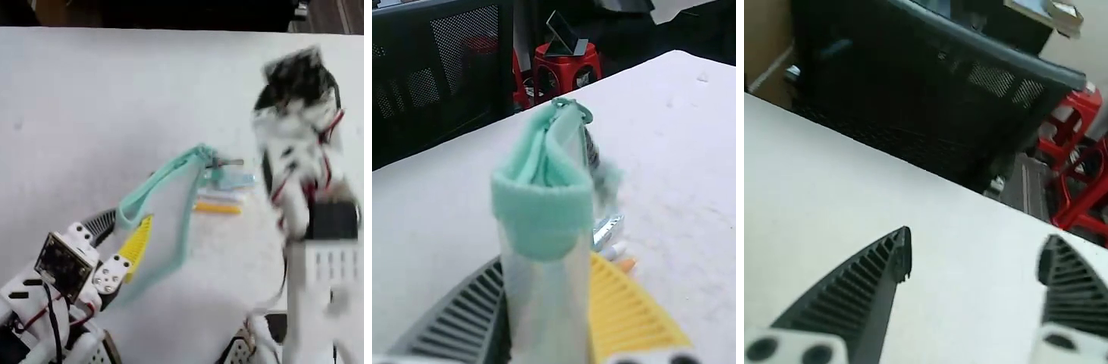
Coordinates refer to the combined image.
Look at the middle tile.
Figure out whether the spot at (576, 19) or the spot at (657, 216) is nearer the camera.
Answer:
the spot at (657, 216)
Check whether the distance from the camera to the spot at (449, 120) exceeds 44 centimetres. Answer yes or no.
Answer:
yes
Find the depth of the spot at (712, 243).
Answer:
about 33.6 centimetres
So which is further, the spot at (487, 35) or the spot at (414, 32)?
Answer:
the spot at (487, 35)
Along the viewing direction, how far away is the spot at (474, 134)?
Answer:
about 55.5 centimetres
